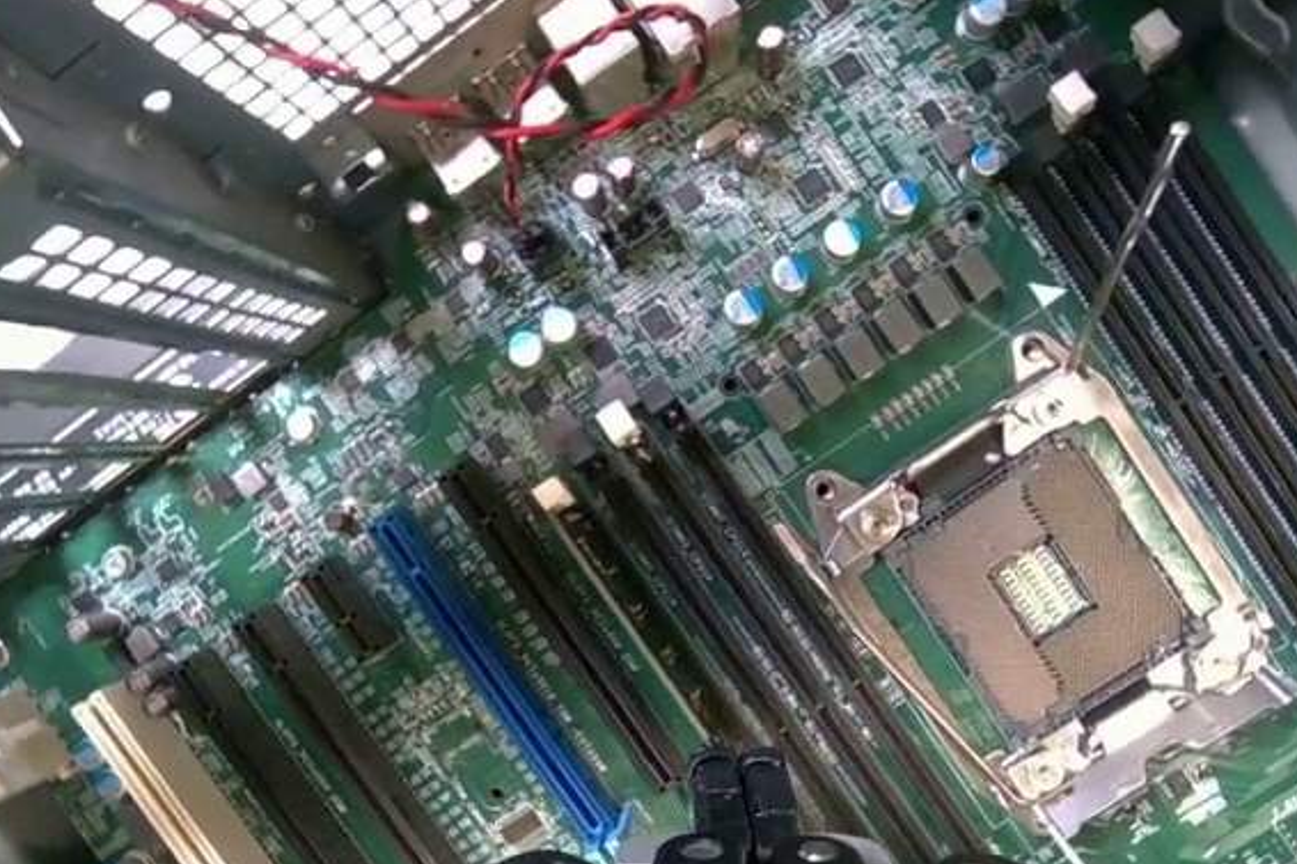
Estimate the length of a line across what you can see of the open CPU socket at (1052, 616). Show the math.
True size ≈ 9.5 cm
Endpoints: (940, 445), (1158, 778)
Size in the image = √((1158 − 940)² + (778 − 445)²) = 398 px
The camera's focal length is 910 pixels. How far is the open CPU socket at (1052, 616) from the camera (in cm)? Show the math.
Distance = focal length × true size / size in the image = 910 × 9.5 / 398 = 21.7 cm
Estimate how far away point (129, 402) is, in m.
0.181
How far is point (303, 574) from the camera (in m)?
0.208
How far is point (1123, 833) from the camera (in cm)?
21.2
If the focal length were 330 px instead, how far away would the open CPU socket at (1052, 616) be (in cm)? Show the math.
Distance = focal length × true size / size in the image = 330 × 9.5 / 398 = 7.9 cm
